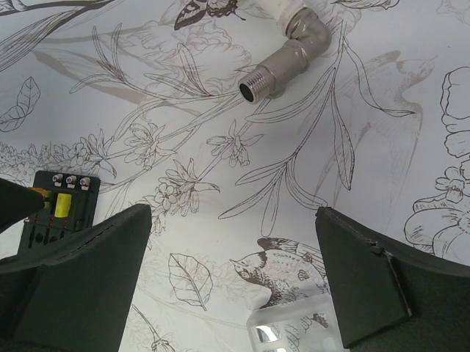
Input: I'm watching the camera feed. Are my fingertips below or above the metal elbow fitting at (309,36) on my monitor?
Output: below
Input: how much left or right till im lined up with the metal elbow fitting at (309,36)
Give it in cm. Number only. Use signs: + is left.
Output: -5.8
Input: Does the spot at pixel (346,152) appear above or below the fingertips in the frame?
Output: above
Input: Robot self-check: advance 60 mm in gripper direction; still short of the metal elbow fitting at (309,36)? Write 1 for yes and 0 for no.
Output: 1
